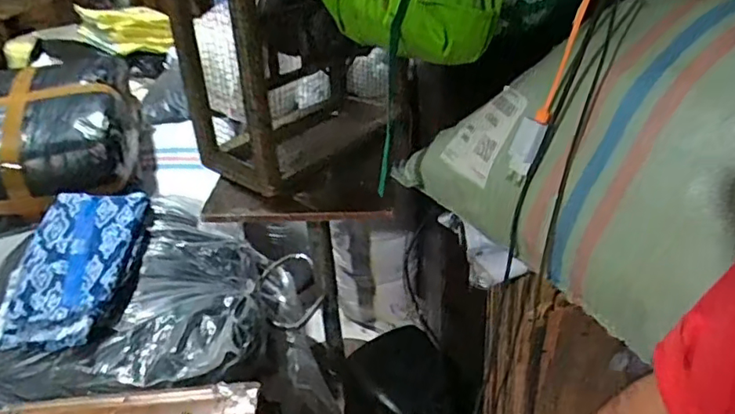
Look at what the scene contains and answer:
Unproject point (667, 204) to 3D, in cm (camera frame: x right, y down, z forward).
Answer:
(32.1, -0.3, 61.0)

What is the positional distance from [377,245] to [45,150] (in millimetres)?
910

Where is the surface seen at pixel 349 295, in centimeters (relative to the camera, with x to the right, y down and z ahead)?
(-5.9, 29.1, 190.0)

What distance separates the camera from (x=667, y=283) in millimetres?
664

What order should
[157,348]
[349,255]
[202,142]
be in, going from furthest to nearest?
[349,255] > [202,142] > [157,348]

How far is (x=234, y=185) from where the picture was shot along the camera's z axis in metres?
1.243

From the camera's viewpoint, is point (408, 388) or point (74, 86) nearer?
point (408, 388)

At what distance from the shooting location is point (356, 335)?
1.935m

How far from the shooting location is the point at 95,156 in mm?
1469

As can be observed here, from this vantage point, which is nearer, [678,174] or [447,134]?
[678,174]

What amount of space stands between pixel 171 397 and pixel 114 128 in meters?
0.782

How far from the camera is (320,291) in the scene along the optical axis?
5.192 ft

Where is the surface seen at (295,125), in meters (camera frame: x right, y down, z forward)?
(-0.192, -0.220, 1.566)

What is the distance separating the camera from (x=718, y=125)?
0.596m

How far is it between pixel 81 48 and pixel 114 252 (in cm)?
145.9

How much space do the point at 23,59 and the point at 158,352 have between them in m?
1.928

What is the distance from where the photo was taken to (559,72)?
29.43 inches

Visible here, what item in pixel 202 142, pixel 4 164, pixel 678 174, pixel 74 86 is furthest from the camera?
pixel 74 86

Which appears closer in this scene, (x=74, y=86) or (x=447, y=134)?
(x=447, y=134)

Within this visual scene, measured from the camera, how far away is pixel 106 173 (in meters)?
1.490

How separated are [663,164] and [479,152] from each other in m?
0.260

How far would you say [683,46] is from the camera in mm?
637

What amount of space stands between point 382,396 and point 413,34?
0.885 metres
